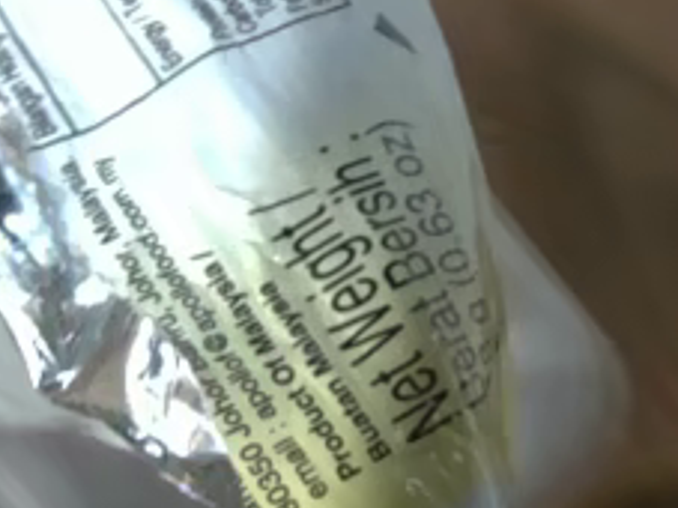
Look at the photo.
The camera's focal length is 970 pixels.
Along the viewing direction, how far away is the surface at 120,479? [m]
About 0.283 meters from the camera.
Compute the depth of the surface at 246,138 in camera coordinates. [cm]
Depth: 7.9 centimeters.
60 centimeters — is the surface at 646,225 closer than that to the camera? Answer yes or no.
yes
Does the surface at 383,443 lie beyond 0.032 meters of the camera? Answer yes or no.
yes
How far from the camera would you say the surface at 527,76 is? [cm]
It's about 35.2 centimeters away.
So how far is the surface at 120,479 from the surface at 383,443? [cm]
The distance is about 22.3 centimeters.
